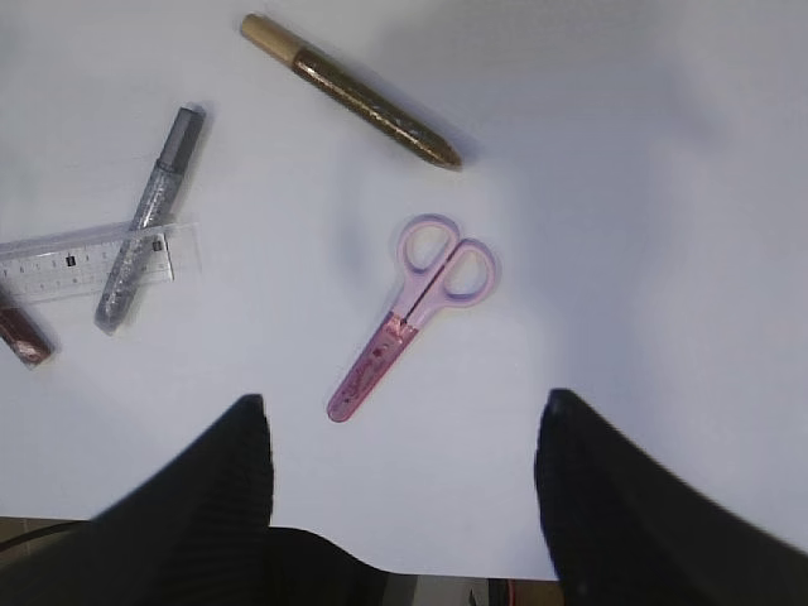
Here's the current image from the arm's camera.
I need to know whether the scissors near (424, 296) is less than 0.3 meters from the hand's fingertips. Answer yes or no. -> Yes.
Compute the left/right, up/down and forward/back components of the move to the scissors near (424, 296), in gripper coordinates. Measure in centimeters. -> right: 1.6, down: 6.7, forward: 18.7
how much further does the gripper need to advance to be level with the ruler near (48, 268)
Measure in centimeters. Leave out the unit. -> 21.5
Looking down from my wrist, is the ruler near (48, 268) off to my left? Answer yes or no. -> Yes.
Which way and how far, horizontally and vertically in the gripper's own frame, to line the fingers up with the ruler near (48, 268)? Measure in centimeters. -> left: 18.6, down: 6.0
